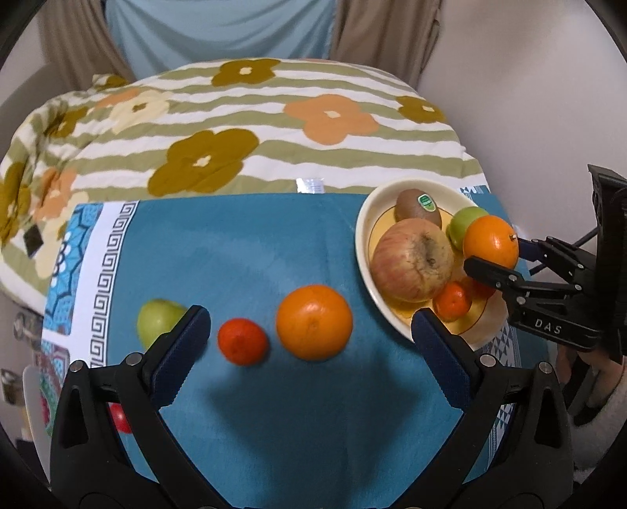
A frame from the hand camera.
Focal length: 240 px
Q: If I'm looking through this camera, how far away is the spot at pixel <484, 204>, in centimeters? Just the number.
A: 30.0
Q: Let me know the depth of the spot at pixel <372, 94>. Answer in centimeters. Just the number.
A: 78.1
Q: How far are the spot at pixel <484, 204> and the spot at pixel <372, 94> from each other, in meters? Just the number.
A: 0.695
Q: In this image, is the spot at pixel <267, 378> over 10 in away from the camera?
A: no
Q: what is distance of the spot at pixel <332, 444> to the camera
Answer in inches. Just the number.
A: 5.7
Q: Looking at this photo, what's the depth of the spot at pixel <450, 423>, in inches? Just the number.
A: 6.1
